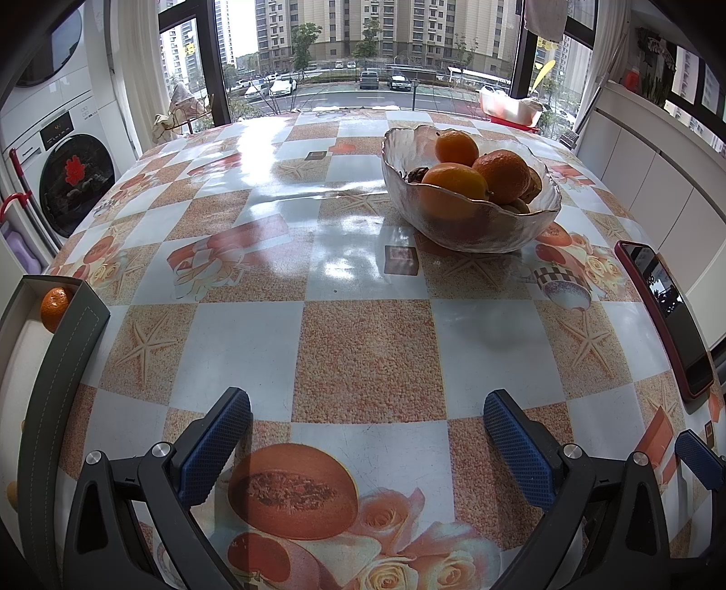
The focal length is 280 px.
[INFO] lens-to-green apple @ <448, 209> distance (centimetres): Not in view
